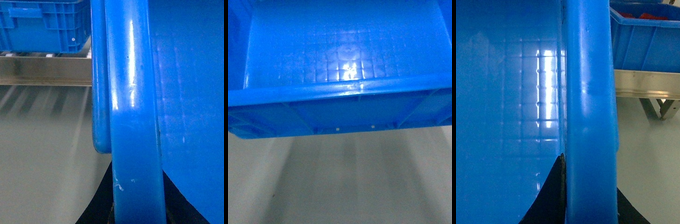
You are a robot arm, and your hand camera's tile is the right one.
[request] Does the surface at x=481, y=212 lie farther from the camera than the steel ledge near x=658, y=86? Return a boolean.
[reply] False
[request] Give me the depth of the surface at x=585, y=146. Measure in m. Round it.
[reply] 0.07 metres.
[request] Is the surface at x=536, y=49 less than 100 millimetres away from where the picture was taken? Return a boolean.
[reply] False
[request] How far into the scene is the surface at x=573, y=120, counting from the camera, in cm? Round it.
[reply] 7 centimetres.
